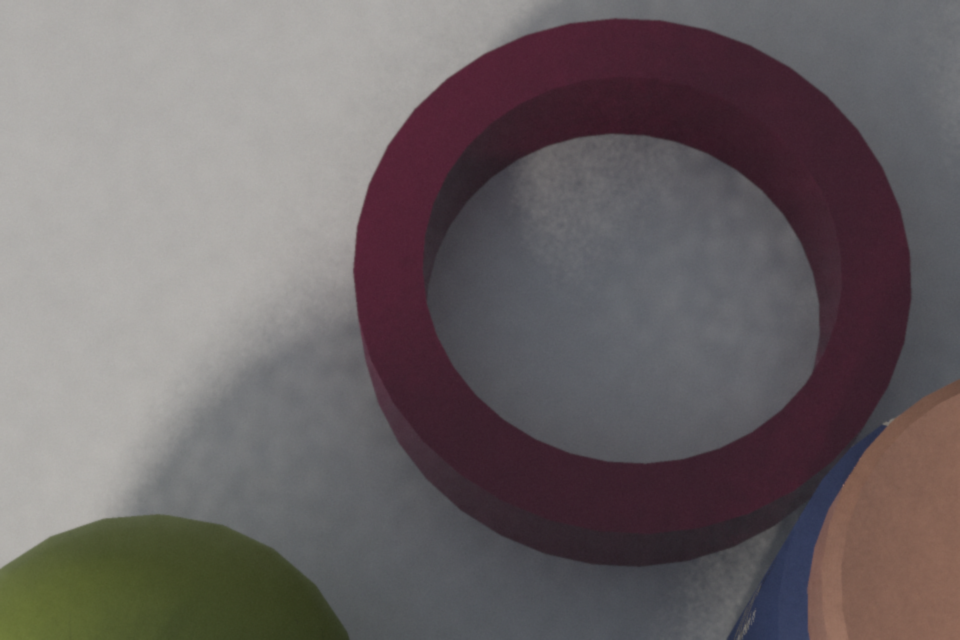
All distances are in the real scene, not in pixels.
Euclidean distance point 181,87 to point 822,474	0.150 m
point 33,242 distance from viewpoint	0.369 m
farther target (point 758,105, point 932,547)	point 758,105
